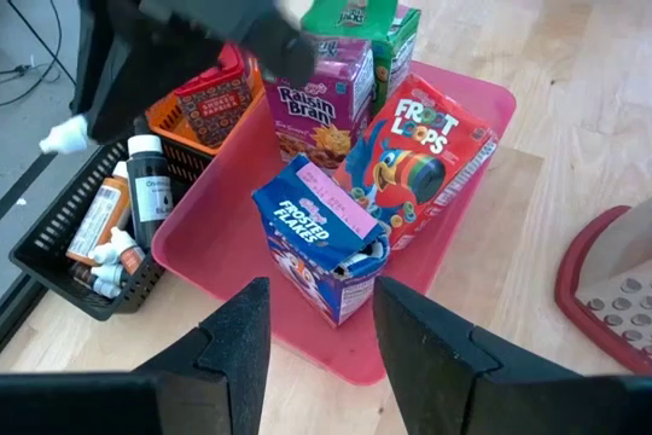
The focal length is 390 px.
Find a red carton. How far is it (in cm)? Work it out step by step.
Pixel: (426, 145)
Edges: (369, 125), (452, 197)
Span in the image = √((452 - 369)² + (197 - 125)²) = 110 px
Actual span ≈ 7.8 cm
Depth = focal length · actual span / span in the image = 390 · 7.8 / 110 = 27.7 cm
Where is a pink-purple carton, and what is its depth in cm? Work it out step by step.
Pixel: (321, 112)
Edges: (269, 102), (370, 108)
Span in the image = √((370 - 269)² + (108 - 102)²) = 101 px
Actual span ≈ 7.8 cm
Depth = focal length · actual span / span in the image = 390 · 7.8 / 101 = 30.1 cm
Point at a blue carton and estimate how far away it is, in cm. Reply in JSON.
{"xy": [326, 237], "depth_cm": 21.1}
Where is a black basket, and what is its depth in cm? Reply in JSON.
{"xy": [36, 254], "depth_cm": 32.4}
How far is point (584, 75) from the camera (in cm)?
37.9
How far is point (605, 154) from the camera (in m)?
0.34
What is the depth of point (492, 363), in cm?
6.0
